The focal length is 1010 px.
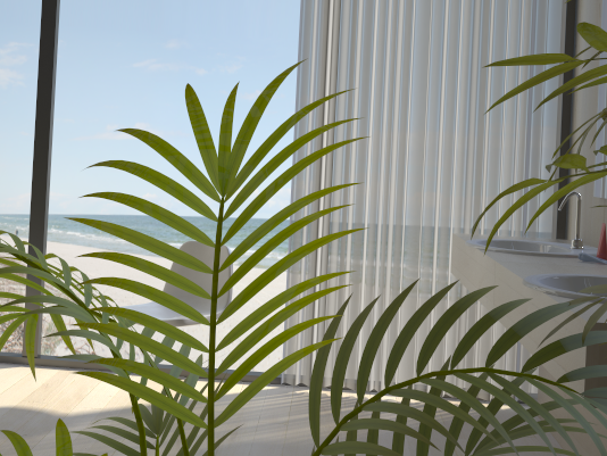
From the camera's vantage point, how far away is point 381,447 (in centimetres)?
95

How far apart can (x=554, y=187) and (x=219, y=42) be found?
10.9m

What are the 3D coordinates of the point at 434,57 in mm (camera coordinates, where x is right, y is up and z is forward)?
(598, 779, 4603)

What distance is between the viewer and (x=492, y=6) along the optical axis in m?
4.57

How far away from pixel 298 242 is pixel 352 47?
0.93m

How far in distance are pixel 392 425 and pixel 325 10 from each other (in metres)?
3.83

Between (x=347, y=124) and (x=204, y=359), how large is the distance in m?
11.0

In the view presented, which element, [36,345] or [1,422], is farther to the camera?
[36,345]

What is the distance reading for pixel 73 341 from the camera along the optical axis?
1497 centimetres

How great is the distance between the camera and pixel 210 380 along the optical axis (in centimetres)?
98

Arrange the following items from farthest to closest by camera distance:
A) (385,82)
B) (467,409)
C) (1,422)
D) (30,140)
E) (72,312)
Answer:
1. (30,140)
2. (385,82)
3. (1,422)
4. (467,409)
5. (72,312)

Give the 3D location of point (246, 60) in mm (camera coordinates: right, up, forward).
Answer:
(-857, 2505, 14939)

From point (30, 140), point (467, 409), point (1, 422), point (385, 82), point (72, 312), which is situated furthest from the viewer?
point (30, 140)

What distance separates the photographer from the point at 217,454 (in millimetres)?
3689

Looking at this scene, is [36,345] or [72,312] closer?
[72,312]

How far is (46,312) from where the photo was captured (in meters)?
0.97

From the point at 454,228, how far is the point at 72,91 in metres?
11.0

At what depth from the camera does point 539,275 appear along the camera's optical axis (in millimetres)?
2890

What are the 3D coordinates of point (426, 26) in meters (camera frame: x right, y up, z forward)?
(0.56, 0.92, 4.57)

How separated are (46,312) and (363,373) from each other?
13.0 inches

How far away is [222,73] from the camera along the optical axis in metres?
14.9

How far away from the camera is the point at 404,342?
42.2 inches

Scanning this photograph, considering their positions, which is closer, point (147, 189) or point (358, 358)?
point (358, 358)
